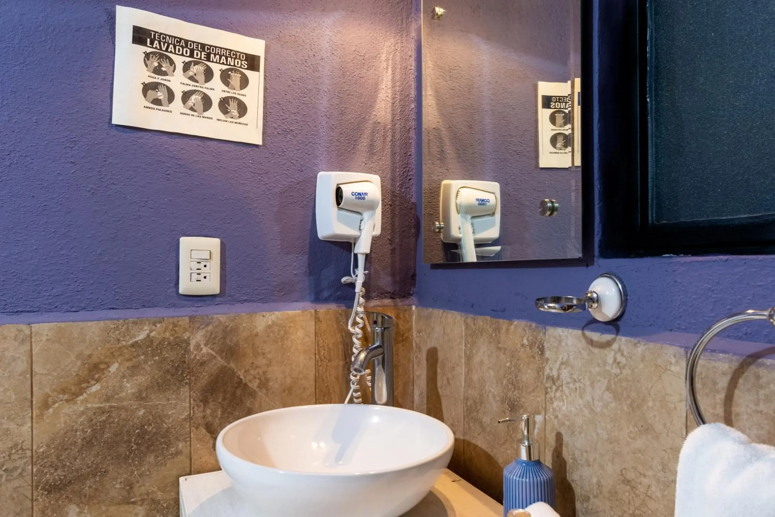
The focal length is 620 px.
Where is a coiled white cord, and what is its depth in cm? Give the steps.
Pixel: (357, 325)
Edge pixels: (356, 402), (359, 253)
Apparent size = sqrt((359 - 356)^2 + (402 - 253)^2) = 149 px
Actual size ≈ 31.6 cm
Depth = focal length * actual size / apparent size = 620 * 31.6 / 149 = 131.5 cm
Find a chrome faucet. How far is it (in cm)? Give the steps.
Pixel: (378, 358)
Edge pixels: (377, 312), (379, 404)
Apparent size = sqrt((379 - 377)^2 + (404 - 312)^2) = 92 px
Actual size ≈ 19.2 cm
Depth = focal length * actual size / apparent size = 620 * 19.2 / 92 = 129.4 cm
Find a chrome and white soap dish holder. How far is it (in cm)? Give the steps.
Pixel: (593, 301)
Edge pixels: (536, 307), (626, 295)
Apparent size = sqrt((626 - 536)^2 + (307 - 295)^2) = 91 px
Actual size ≈ 13.4 cm
Depth = focal length * actual size / apparent size = 620 * 13.4 / 91 = 91.3 cm
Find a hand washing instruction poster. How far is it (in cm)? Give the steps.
Pixel: (187, 78)
Edge pixels: (116, 50), (262, 106)
Apparent size = sqrt((262 - 116)^2 + (106 - 50)^2) = 156 px
Actual size ≈ 30.5 cm
Depth = focal length * actual size / apparent size = 620 * 30.5 / 156 = 121.2 cm
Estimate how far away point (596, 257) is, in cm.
95.9
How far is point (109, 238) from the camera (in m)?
1.142
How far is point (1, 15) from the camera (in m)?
1.078
